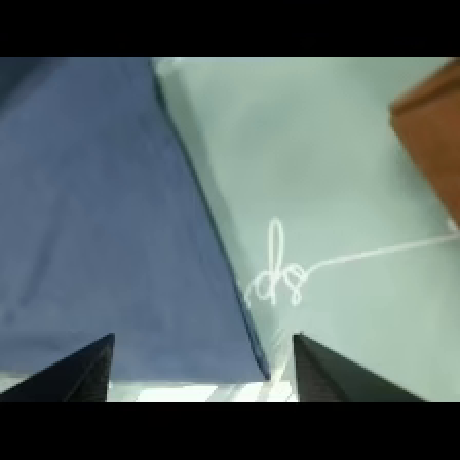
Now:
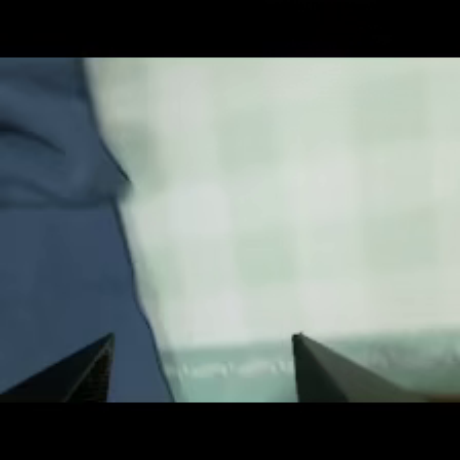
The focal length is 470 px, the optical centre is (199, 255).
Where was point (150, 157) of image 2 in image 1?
out of view
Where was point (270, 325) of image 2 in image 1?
out of view
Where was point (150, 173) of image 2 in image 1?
out of view
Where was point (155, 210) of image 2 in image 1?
out of view
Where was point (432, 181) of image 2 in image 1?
out of view
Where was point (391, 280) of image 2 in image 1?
out of view
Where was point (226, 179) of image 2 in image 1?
out of view
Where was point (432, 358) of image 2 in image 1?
out of view
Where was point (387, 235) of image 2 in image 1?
out of view
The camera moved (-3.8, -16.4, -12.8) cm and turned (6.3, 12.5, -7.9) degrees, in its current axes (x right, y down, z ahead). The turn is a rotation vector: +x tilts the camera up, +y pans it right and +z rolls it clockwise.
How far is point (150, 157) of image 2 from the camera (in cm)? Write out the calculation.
Same point in image 1: out of view, so can't triangulate
Estimated depth ~ 33.2 cm
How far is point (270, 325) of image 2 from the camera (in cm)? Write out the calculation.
Same point in image 1: out of view, so can't triangulate
Estimated depth ~ 33.3 cm
